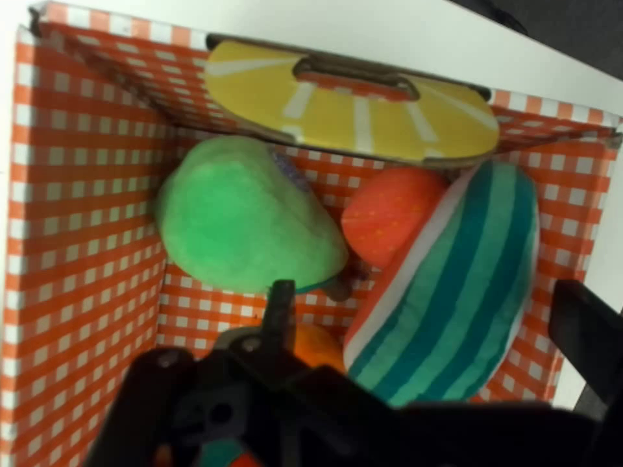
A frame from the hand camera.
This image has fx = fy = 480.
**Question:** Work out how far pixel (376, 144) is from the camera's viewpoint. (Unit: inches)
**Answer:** 4.5

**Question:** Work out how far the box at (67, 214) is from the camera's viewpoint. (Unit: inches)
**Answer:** 6.2

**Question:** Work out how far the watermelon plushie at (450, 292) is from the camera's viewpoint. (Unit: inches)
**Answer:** 6.1

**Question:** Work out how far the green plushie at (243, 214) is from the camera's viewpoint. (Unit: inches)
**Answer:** 6.9

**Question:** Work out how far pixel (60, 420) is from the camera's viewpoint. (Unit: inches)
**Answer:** 6.8

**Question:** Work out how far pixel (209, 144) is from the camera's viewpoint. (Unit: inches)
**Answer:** 7.5

